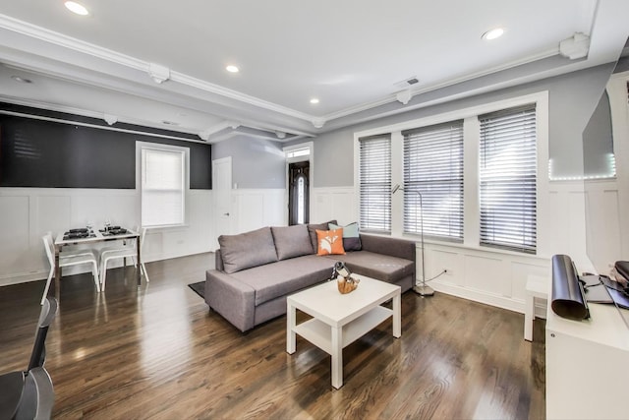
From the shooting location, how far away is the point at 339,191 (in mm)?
4754

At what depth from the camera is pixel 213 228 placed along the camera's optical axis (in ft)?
20.4

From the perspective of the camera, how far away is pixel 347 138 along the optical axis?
4629mm

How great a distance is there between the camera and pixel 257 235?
336cm

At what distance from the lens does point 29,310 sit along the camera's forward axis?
301 centimetres

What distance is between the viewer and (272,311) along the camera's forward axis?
8.79 ft

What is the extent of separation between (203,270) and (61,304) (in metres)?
1.88

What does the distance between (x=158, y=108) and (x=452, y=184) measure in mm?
4622

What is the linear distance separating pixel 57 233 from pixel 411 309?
5526mm

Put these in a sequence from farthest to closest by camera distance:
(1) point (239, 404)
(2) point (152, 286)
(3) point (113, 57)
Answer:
(2) point (152, 286) → (3) point (113, 57) → (1) point (239, 404)

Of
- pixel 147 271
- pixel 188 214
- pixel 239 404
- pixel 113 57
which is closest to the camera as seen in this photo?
pixel 239 404

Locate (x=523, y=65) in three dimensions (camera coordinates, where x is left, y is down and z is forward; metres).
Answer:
(-2.18, -1.51, 2.69)

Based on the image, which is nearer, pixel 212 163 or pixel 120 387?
pixel 120 387

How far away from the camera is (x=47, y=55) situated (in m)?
2.23

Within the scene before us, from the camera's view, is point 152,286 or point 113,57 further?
point 152,286

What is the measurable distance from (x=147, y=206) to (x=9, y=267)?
203 centimetres

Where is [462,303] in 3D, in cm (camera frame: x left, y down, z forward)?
(-183, 116, 319)

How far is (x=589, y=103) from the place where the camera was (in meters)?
2.51

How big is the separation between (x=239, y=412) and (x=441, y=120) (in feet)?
12.3

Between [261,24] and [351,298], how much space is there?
2.41m

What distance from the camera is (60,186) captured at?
425 cm

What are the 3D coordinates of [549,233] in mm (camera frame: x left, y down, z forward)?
(-2489, 249, 2727)

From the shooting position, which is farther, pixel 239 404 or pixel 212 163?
pixel 212 163
